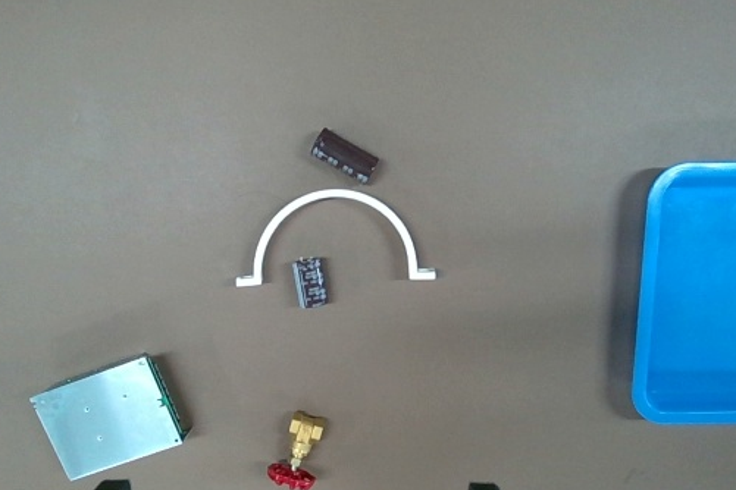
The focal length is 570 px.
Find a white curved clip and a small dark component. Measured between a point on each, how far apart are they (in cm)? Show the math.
White curved clip: pixel (416, 273), depth ~ 56.1 cm
Small dark component: pixel (328, 148), depth ~ 53.5 cm
Gap in the image plane ~ 14.5 cm
Depth gap = 56.1 - 53.5 = 2.6 cm
Total distance = sqrt(gap in the image plane**2 + depth gap**2) = sqrt(14.5**2 + 2.6**2) = 14.7 cm
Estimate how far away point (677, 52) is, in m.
0.55
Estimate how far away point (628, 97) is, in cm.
55.4
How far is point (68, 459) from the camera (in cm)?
58.7
